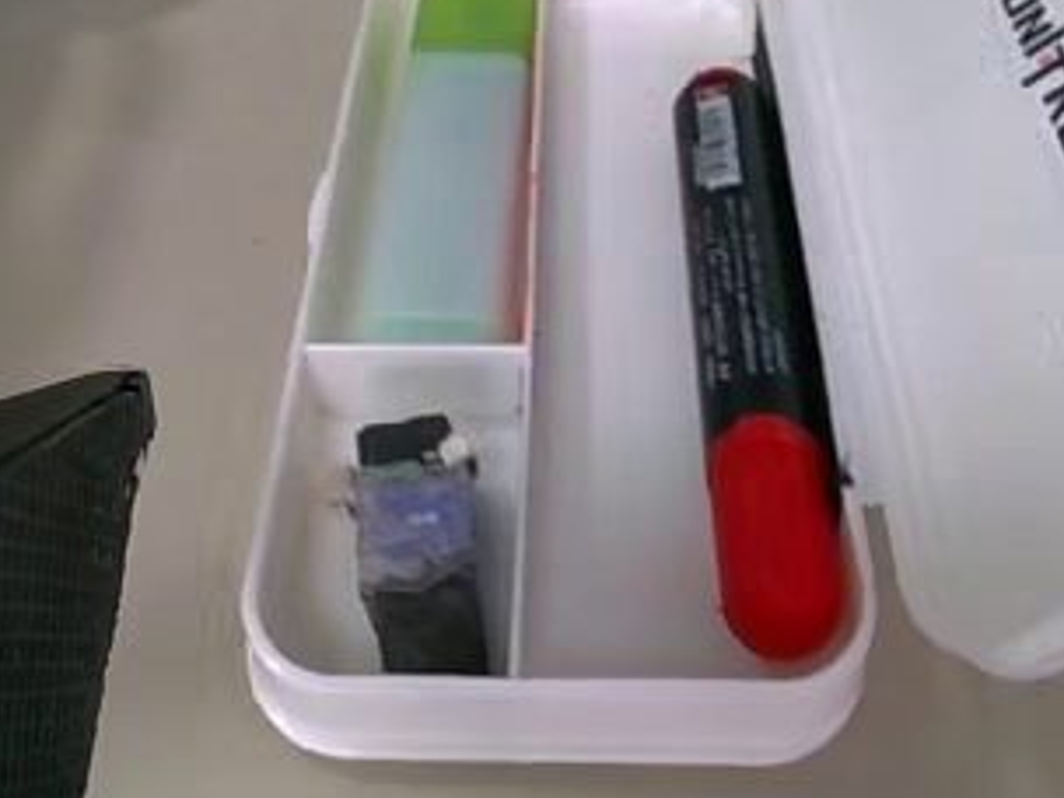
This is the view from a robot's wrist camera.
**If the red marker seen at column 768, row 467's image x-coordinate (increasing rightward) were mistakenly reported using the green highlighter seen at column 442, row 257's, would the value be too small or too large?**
Too small

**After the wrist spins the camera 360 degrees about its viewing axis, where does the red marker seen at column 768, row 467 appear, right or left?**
Right

